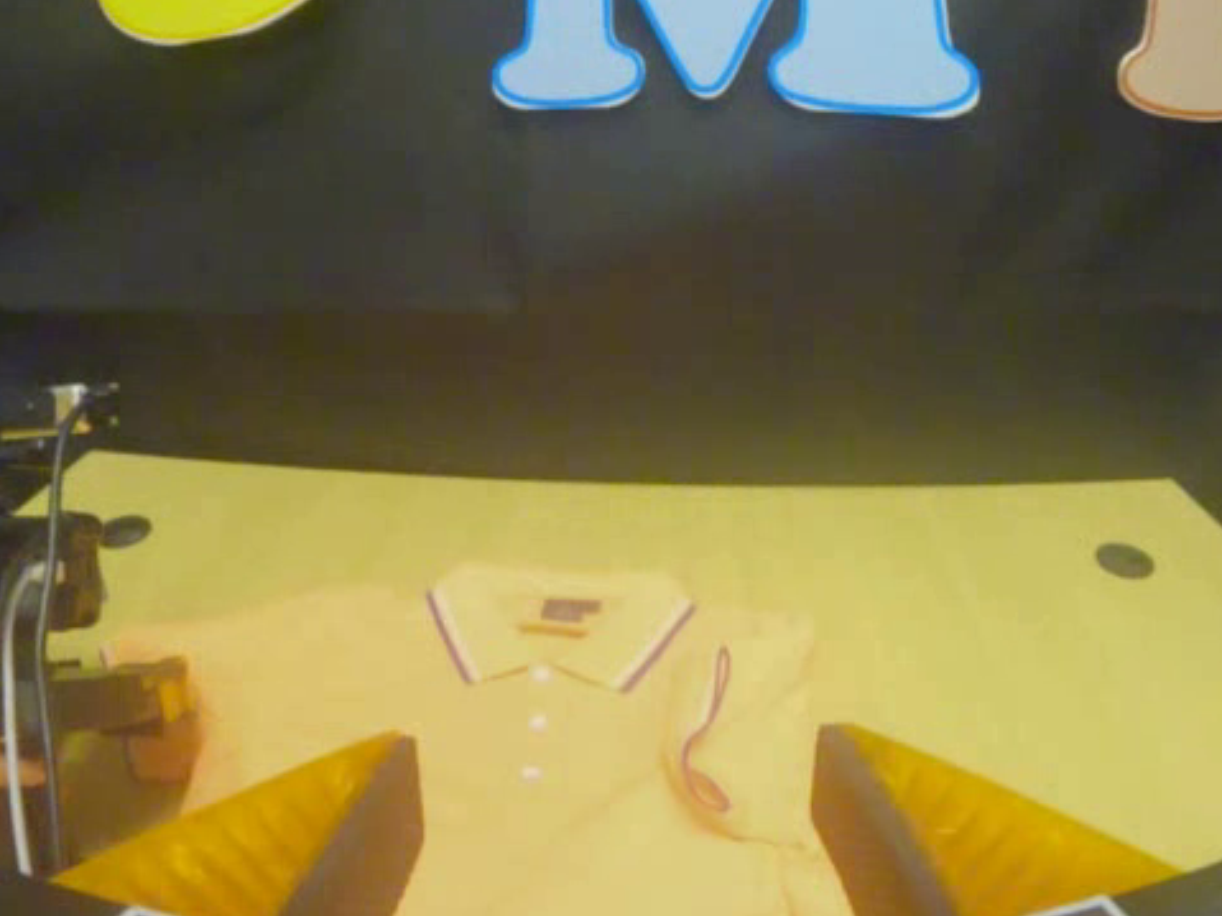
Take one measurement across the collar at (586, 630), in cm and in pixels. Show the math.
Physical size ≈ 15.4 cm
Edge pixels: (438, 624), (675, 634)
Size in pixels = √((675 − 438)² + (634 − 624)²) = 237 px
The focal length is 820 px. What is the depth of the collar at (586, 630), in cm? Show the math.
Depth = focal length × physical size ÷ size in pixels = 820 × 15.4 ÷ 237 = 53.3 cm
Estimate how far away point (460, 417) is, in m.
0.680
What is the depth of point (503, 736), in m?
0.417
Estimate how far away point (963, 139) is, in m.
0.538
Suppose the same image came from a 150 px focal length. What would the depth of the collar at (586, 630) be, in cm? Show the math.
Depth = focal length × physical size ÷ size in pixels = 150 × 15.4 ÷ 237 = 9.7 cm
